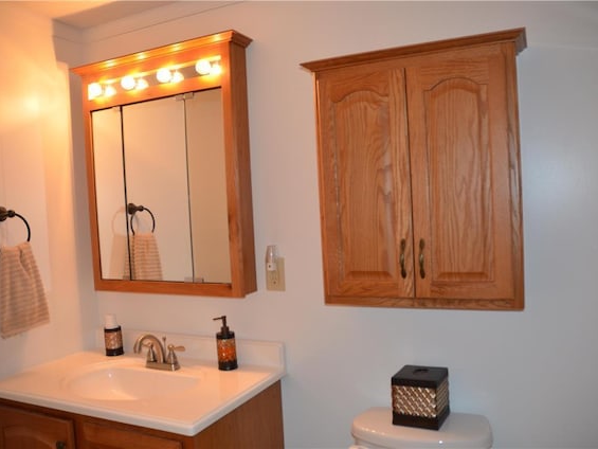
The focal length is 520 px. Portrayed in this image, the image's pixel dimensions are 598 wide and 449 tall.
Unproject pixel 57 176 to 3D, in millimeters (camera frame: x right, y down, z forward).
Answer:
(-1119, -223, 2426)

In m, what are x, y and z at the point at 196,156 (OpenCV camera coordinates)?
(-0.43, -0.28, 2.18)

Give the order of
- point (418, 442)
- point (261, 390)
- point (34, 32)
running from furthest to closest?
point (34, 32) → point (261, 390) → point (418, 442)

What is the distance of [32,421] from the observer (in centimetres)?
197

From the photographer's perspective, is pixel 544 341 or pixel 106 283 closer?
pixel 544 341

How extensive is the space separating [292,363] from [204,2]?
156 centimetres

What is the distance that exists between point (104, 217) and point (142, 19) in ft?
3.04

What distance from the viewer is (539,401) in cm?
169

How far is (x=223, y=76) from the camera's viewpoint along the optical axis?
2.06 m

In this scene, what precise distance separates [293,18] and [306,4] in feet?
0.23

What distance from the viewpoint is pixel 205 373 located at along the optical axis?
2.08m

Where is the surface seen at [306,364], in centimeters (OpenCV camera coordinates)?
(3, 56, 207)

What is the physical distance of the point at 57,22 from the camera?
244cm

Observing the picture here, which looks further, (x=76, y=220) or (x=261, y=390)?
(x=76, y=220)

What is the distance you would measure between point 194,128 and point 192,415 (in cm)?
113

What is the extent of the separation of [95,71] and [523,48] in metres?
1.78

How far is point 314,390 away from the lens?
206 cm

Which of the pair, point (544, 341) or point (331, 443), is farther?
point (331, 443)

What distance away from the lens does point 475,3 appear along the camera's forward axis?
1724mm

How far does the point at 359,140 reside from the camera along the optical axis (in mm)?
1670

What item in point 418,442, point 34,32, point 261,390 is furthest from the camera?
point 34,32

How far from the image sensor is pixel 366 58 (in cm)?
164

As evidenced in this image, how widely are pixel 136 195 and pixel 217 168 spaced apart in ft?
1.56
